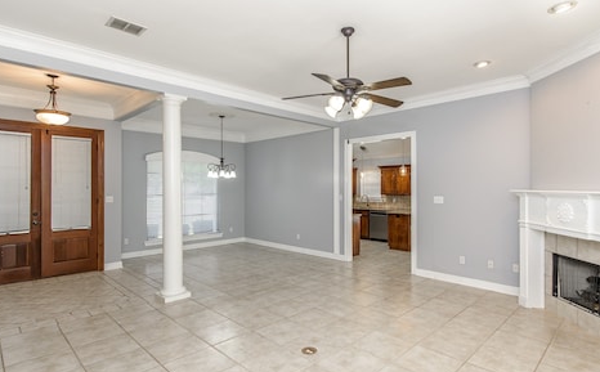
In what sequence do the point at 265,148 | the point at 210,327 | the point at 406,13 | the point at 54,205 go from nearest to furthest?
1. the point at 406,13
2. the point at 210,327
3. the point at 54,205
4. the point at 265,148

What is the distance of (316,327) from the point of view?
350 centimetres

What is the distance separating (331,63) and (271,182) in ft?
15.9

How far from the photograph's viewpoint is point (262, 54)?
3.83 meters

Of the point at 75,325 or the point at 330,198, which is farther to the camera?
the point at 330,198

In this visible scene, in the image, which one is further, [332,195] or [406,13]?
[332,195]

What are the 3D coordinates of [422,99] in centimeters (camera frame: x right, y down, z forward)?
(198, -136, 535)

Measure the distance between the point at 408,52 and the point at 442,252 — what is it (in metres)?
3.09

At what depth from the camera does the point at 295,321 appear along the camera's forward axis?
146 inches

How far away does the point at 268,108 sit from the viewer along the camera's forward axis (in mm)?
5566

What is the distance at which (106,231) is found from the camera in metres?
6.33

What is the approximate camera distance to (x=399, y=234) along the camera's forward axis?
8000mm

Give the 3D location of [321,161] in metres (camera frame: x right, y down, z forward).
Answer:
(0.48, -0.51, 7.23)

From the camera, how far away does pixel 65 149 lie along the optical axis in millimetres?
6015

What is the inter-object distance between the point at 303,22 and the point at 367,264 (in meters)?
4.69

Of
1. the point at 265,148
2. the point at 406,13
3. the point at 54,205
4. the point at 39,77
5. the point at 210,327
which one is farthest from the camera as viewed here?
the point at 265,148

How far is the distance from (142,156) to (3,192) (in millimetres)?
2561

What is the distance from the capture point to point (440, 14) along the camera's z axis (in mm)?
2888

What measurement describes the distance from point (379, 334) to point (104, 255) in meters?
5.24

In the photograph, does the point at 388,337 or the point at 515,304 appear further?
the point at 515,304

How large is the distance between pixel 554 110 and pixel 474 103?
3.69 ft

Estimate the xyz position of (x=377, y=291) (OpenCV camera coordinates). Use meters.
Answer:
(1.12, 1.51, 4.68)

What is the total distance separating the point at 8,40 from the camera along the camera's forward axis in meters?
3.42
